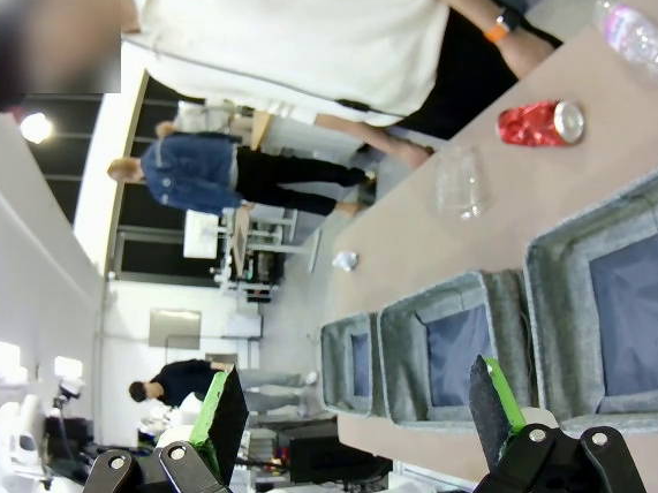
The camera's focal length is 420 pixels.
**Question:** Estimate depth: the spot at column 119, row 389. In millimeters, please. Reply in plain English.
**Answer:** Seen from the camera, the spot at column 119, row 389 lies at a depth of 4864 millimetres.

**Question:** Depth to the spot at column 143, row 253, please. In millimeters, please. Reply in plain English.
**Answer:** The spot at column 143, row 253 lies at roughly 5648 millimetres from the camera.

**Question:** Verify: the spot at column 648, row 130 has smaller depth from the camera than the spot at column 343, row 325.
**Answer:** Yes.

**Question:** Find the distance between the spot at column 463, row 344 and the camera. In millimeters, please. Reply in plain English.
**Answer:** The spot at column 463, row 344 appears at a camera distance of 648 millimetres.

**Question:** How far does the spot at column 55, row 156 lie from the point of view of this shot, in millimeters? Reply in plain English.
**Answer:** The camera's distance to the spot at column 55, row 156 comes out to 4803 millimetres.

**Question:** For this image, determine the depth of the spot at column 428, row 183. In millimeters, please. Reply in plain English.
**Answer:** The spot at column 428, row 183 lies at roughly 808 millimetres from the camera.

**Question:** Can you estimate how far the spot at column 55, row 156 is from the spot at column 428, row 183, in millimeters? Reply in plain English.
**Answer:** The actual distance between the spot at column 428, row 183 and the spot at column 55, row 156 is close to 5691 millimetres.

